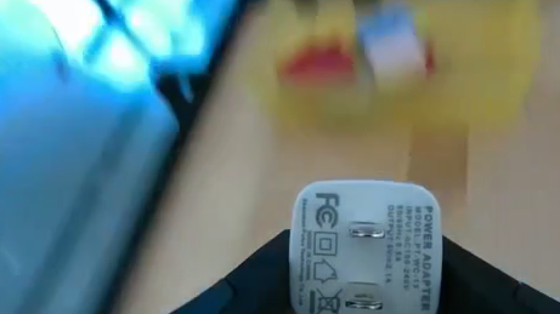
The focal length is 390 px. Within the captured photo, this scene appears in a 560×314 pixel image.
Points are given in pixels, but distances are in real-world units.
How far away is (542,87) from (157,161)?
379mm

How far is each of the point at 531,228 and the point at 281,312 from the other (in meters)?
0.256

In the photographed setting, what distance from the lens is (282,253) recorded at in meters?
0.088

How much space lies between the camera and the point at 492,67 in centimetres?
35.0

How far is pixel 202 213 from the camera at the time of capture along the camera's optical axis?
385 millimetres

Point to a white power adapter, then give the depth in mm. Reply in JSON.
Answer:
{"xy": [366, 255], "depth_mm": 78}

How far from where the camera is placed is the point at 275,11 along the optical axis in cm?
45.2

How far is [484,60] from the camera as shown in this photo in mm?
359

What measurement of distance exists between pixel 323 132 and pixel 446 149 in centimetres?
11.8

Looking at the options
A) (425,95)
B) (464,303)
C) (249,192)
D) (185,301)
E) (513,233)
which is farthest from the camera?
(249,192)

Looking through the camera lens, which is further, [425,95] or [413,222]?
[425,95]

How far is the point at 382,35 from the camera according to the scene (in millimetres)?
351

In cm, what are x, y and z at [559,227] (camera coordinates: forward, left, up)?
(25.2, -19.5, -4.9)

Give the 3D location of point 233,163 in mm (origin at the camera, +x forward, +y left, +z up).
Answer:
(407, 46, -7)

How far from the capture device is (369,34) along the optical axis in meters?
0.395

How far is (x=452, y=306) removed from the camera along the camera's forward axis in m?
0.075

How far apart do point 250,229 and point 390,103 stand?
0.166 metres

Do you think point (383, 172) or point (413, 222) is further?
point (383, 172)
